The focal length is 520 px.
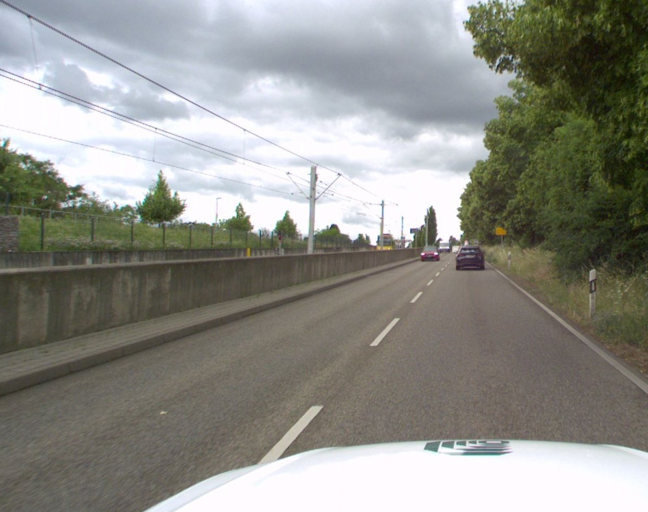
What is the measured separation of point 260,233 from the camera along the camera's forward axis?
4113 centimetres

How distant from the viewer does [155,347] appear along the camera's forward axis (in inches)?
361

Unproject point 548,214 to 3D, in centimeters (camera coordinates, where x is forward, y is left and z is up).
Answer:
(1529, -709, 130)

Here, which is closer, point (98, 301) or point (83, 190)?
point (98, 301)

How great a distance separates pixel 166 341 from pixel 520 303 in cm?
813

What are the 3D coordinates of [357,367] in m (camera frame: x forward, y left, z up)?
(6.87, -0.49, -1.41)

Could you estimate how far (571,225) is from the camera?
14.0m

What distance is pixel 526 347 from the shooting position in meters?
7.33

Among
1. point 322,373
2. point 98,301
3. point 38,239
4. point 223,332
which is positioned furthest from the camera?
point 38,239

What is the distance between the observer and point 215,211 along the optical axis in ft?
159

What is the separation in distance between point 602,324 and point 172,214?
132ft

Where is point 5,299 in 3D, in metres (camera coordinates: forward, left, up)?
(7.89, 3.83, -0.53)

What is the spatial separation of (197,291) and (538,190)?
40.4ft

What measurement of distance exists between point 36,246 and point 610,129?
20.4 m

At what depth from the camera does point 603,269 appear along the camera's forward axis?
43.8 feet

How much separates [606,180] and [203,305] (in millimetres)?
9033

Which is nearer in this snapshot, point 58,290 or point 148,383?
point 148,383

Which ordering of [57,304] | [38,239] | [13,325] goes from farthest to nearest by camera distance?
[38,239] > [57,304] > [13,325]

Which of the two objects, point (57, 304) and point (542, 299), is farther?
point (542, 299)

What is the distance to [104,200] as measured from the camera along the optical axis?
7534cm

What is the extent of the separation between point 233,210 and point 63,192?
60.1ft

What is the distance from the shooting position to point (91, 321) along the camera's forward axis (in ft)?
30.9

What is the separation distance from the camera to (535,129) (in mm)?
19868
